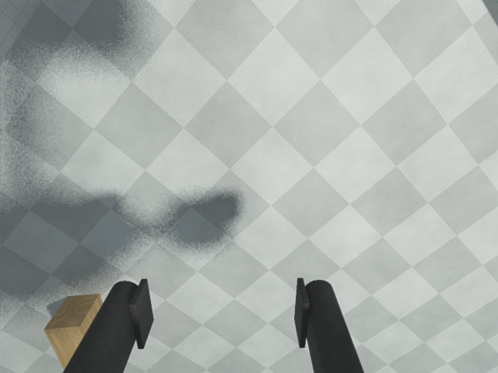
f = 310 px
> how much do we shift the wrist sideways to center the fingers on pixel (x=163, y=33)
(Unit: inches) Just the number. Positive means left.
+1.7
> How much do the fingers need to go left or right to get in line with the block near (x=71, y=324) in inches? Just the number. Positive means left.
+5.2
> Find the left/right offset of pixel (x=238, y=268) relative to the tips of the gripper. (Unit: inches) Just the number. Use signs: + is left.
-0.1
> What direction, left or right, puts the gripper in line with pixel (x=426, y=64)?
right
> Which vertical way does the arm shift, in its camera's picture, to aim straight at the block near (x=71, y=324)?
down
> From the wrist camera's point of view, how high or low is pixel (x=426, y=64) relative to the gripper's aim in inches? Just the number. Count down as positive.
-3.5
